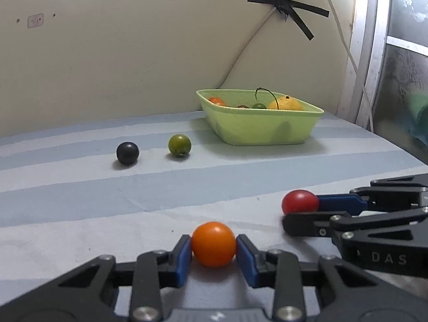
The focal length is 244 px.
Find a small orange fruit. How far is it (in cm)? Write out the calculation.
Pixel: (213, 251)
Edges: (214, 221), (214, 268)
Size in the image = 268 - 221 = 47 px
Physical size ~ 2.9 cm
Depth = focal length * physical size / size in the image = 244 * 2.9 / 47 = 15.1 cm
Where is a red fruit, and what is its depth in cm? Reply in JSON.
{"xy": [299, 201], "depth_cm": 18.2}
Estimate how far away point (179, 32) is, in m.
0.385
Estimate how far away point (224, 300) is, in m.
0.133
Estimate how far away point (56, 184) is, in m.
0.215
